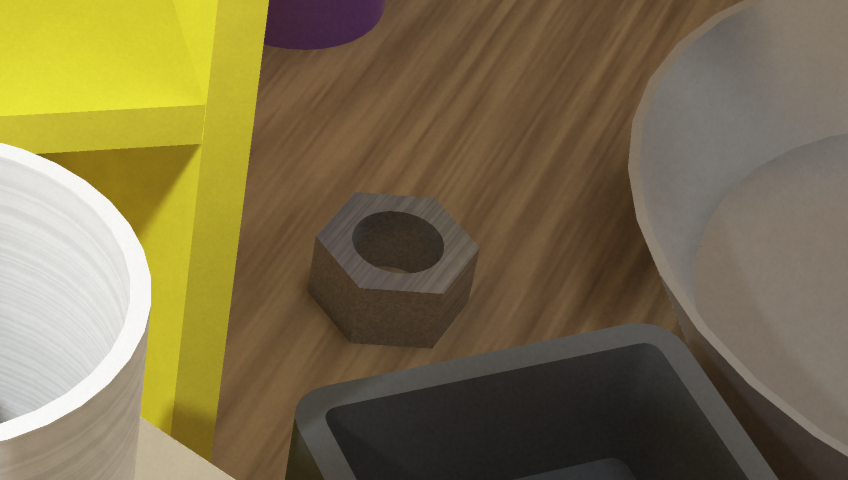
<question>Set the gripper width for the nut at (387, 295): how wide is it? A rough figure will do.</question>
<answer>Probably around 44 millimetres.</answer>
<question>Work out how far the nut at (387, 295) is from the camera's viewpoint. A rough figure will do.</question>
<answer>Close to 627 millimetres.</answer>
